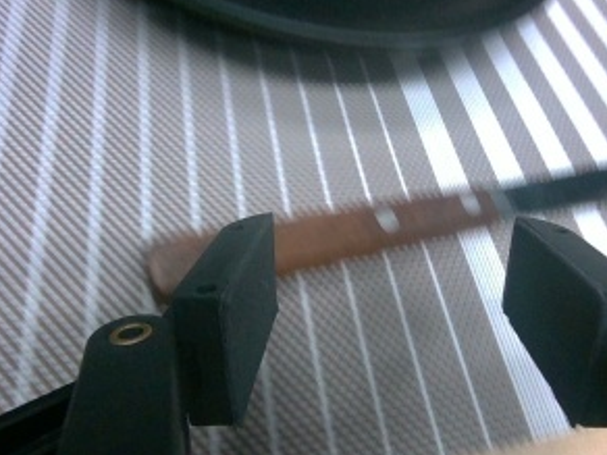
(1) What's the z-distance of point x=86, y=104 from the camera in cm?
Solution: 14.5 cm.
(2) What's the camera depth reading for point x=262, y=28 in cm?
Solution: 13.8 cm.
(3) How far is it from point x=86, y=104 over to point x=262, y=28 in cm?
Solution: 5.9 cm.
(4) Between point x=481, y=329 and point x=235, y=233, how far is it in cm?
Solution: 7.5 cm.
(5) Tell me the distance from the camera to point x=481, y=329. Measure in cm.
Solution: 12.1 cm.
(6) Which of point x=574, y=435 and point x=30, y=48 is at the greater distance from the camera?
Solution: Point x=30, y=48.
(7) Is it the case that point x=235, y=233 lies farther from the camera than point x=246, y=127?
Solution: Nope.
